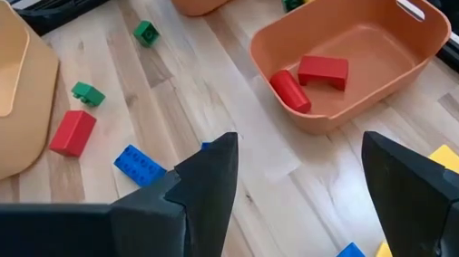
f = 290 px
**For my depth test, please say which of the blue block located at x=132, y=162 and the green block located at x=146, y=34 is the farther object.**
the green block

